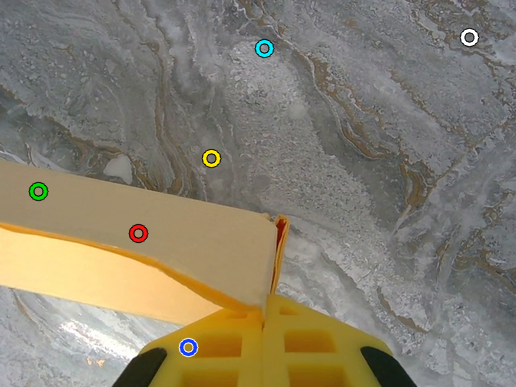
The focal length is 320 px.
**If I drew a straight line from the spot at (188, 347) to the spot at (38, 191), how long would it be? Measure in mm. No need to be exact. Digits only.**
77

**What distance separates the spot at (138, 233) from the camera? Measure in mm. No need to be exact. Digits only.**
96

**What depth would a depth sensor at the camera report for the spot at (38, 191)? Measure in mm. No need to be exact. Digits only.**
104

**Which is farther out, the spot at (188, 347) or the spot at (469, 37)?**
spot at (469, 37)

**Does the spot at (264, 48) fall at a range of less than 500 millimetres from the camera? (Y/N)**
Y

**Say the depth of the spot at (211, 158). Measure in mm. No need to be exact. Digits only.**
214

